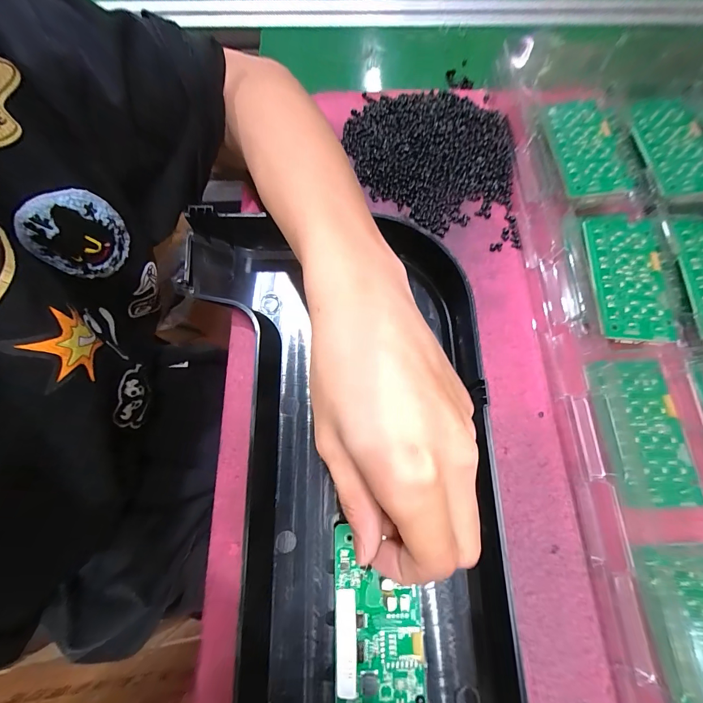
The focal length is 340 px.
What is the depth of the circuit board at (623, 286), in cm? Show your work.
Endpoints: (614, 215), (642, 342)
Actual span: about 9.2 cm
Span in pixels = sqrt((642 - 614)^2 + (342 - 215)^2) = 130 px
Distance = focal length * actual span / span in pixels = 340 * 9.2 / 130 = 24.1 cm
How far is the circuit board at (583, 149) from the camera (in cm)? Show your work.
Endpoints: (570, 101), (603, 196)
Actual span: about 7.9 cm
Span in pixels = sqrt((603 - 570)^2 + (196 - 101)^2) = 101 px
Distance = focal length * actual span / span in pixels = 340 * 7.9 / 101 = 26.6 cm
